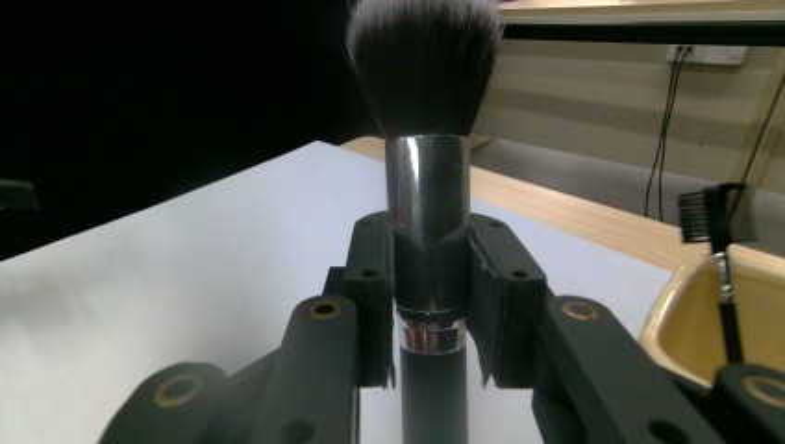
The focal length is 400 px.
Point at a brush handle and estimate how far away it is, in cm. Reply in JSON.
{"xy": [432, 372], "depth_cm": 8.1}
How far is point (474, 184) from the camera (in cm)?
52.2
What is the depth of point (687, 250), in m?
0.363
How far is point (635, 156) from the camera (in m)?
1.329
